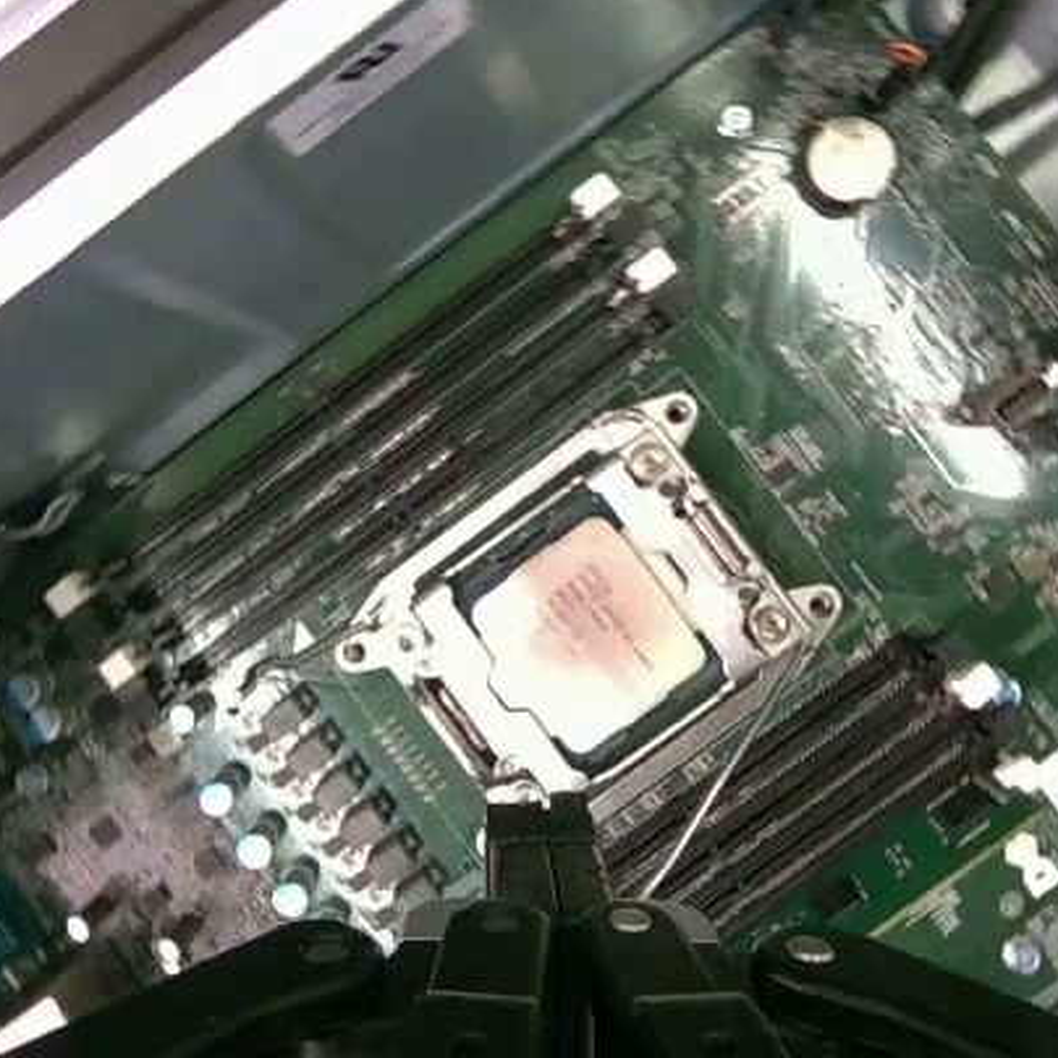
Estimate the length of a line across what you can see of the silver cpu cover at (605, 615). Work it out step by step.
Actual size ≈ 8.3 cm
Edge pixels: (443, 736), (731, 522)
Apparent size = √((731 - 443)² + (736 - 522)²) = 359 px
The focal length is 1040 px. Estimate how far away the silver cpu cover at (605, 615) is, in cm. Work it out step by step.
Depth = focal length · actual size / apparent size = 1040 · 8.3 / 359 = 24.0 cm
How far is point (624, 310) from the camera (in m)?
0.240
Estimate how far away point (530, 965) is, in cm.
9.5
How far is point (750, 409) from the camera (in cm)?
24.2
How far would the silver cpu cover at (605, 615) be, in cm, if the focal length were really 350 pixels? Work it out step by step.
Depth = focal length · actual size / apparent size = 350 · 8.3 / 359 = 8.1 cm
